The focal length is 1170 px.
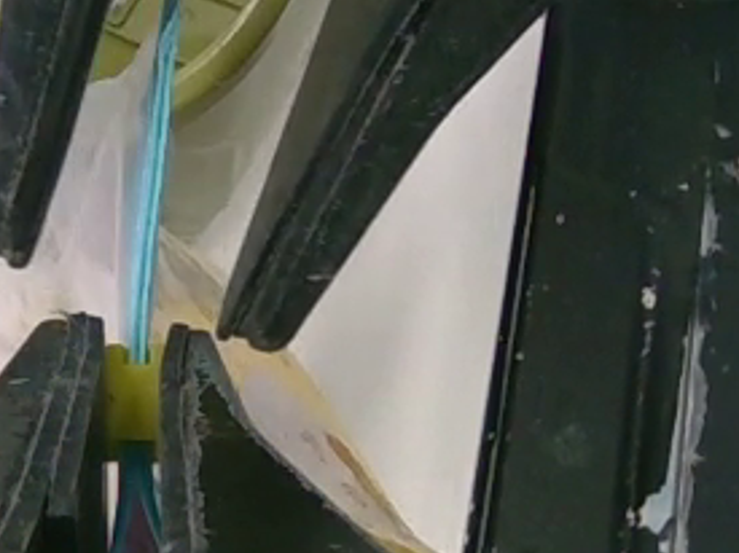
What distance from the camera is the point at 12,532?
0.080 metres

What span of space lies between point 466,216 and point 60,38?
339 mm

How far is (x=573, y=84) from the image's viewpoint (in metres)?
0.478

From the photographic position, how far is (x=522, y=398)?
0.433 m

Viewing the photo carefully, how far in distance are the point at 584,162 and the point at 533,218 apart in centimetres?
3.2

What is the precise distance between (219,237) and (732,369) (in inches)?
7.45

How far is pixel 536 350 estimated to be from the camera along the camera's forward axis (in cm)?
44.0

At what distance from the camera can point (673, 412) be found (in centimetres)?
43.7

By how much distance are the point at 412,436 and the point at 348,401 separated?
26mm

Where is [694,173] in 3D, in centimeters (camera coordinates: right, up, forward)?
(12.1, 4.0, 46.9)

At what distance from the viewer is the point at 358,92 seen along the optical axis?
0.424 ft

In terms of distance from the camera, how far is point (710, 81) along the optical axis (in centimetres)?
48.3

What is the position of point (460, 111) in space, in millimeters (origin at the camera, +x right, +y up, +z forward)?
(34, 66, 470)

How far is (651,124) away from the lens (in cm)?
47.5

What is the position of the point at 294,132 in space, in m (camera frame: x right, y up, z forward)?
(-0.010, 0.018, 0.143)

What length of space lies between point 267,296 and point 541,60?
35.9 centimetres

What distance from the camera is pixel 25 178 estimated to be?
0.132 m
